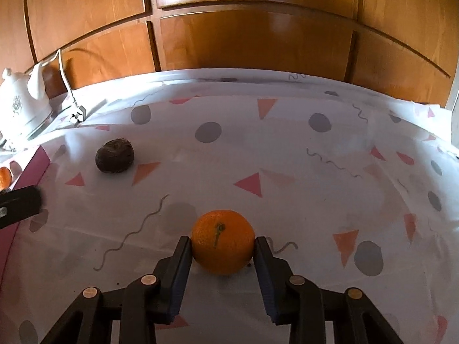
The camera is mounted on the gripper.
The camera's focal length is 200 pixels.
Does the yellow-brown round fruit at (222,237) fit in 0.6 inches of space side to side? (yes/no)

no

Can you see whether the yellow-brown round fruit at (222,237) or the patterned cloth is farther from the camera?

patterned cloth

